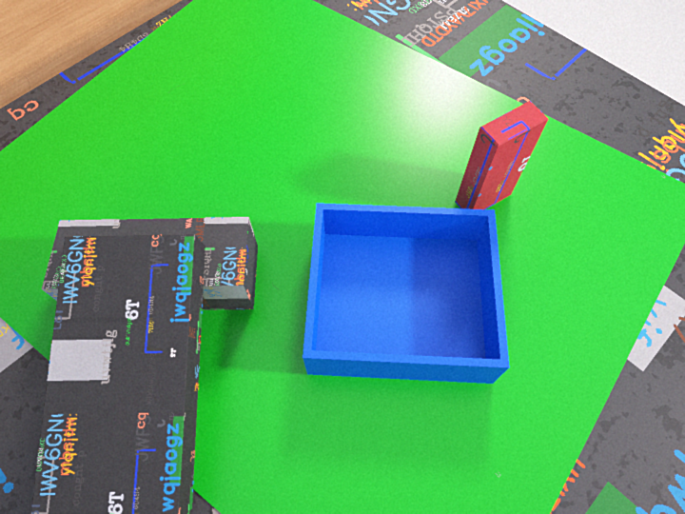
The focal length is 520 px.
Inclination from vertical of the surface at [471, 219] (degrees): 2
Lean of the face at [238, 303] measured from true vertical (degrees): 0
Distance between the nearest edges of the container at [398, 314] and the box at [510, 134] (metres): 0.015
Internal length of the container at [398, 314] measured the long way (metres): 0.103
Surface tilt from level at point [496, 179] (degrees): 90
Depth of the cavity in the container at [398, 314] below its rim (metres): 0.032
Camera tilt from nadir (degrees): 27
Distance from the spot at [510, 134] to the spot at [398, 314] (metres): 0.126
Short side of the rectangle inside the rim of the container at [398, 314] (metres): 0.091
